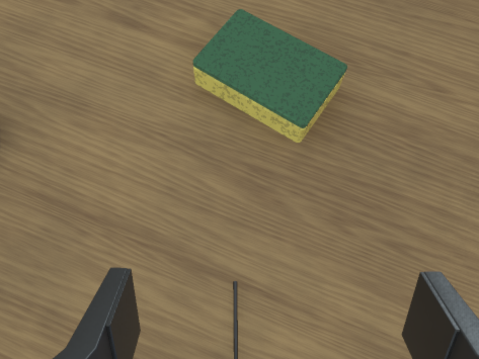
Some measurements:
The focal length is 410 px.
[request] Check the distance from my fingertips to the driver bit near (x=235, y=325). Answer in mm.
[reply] ~177 millimetres
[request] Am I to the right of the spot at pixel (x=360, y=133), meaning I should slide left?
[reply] No
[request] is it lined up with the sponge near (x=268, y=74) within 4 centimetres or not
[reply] Yes
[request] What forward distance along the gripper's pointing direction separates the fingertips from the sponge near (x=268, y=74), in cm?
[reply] ~24.8 centimetres
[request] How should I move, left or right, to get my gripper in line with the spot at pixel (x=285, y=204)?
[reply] Right
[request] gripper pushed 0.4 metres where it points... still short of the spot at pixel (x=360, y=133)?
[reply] No
